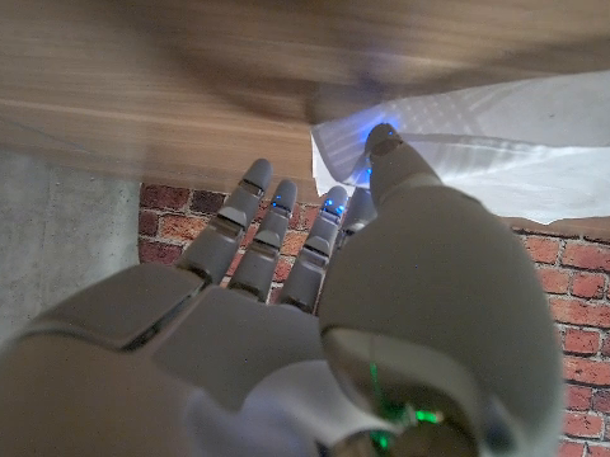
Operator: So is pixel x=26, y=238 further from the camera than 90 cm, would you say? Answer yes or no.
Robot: No
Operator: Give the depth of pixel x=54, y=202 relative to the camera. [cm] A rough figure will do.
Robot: 61 cm
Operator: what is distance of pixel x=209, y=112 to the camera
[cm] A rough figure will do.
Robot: 20 cm
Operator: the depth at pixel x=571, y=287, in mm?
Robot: 706 mm
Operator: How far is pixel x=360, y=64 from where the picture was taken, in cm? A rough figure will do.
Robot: 12 cm
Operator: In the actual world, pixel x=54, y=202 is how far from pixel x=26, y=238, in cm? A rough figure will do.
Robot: 8 cm
